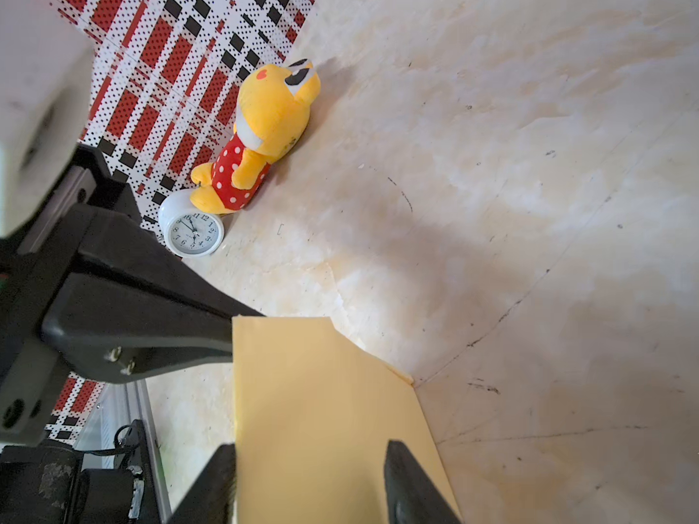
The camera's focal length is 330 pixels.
Prompt: How far off are the gripper fingertips from the small clock (cm)?
Response: around 41.6 cm

Prompt: How far off are the gripper fingertips from the yellow plush toy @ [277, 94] (cm)?
Response: around 35.7 cm

Prompt: How far off are the gripper fingertips from the red dotted dress (cm)?
Response: around 36.5 cm

